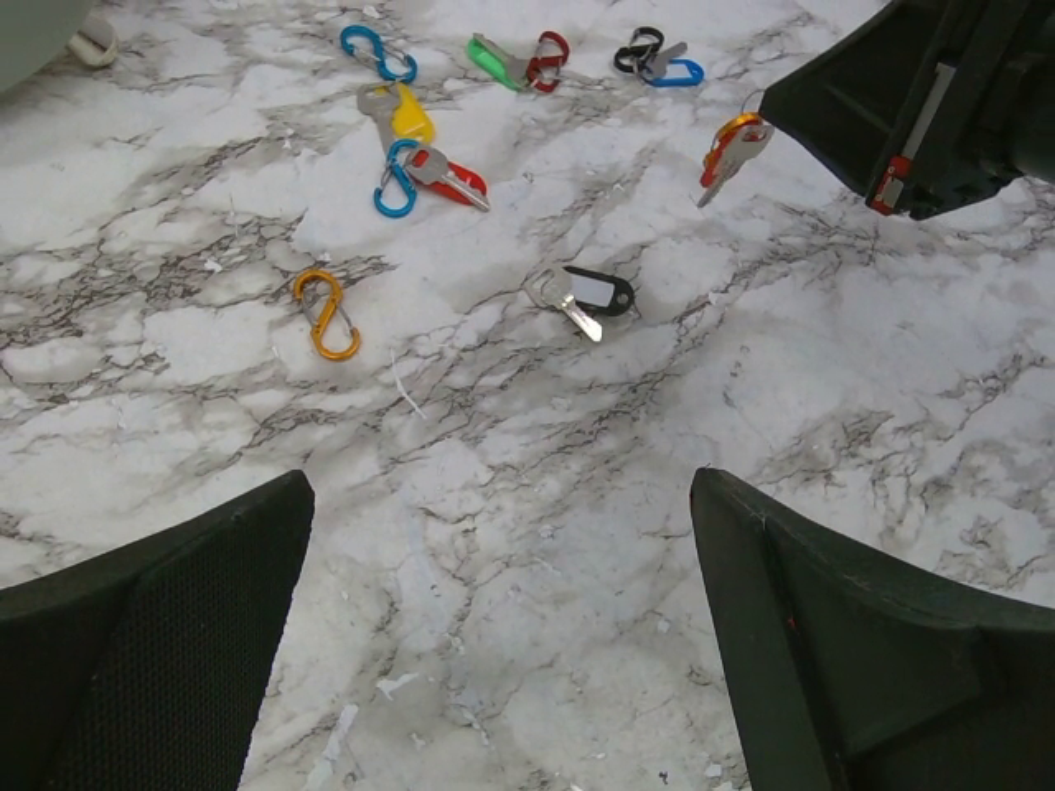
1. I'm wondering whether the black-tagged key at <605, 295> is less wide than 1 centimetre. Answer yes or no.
No
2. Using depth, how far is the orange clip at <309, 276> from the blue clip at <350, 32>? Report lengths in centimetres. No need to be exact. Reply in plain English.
Measured point to point, the orange clip at <309, 276> and the blue clip at <350, 32> are 17 centimetres apart.
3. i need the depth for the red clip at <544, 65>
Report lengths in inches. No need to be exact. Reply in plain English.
The red clip at <544, 65> has a depth from the camera of 16 inches.
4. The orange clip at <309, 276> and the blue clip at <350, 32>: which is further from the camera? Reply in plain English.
Of the orange clip at <309, 276> and the blue clip at <350, 32>, the one with the larger depth is the blue clip.
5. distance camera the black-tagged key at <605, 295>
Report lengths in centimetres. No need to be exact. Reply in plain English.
Relative to the camera, the black-tagged key at <605, 295> sits at a depth of 36 centimetres.
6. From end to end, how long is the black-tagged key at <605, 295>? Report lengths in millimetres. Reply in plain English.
The true length of the black-tagged key at <605, 295>, not its pixel size, is 35 millimetres.
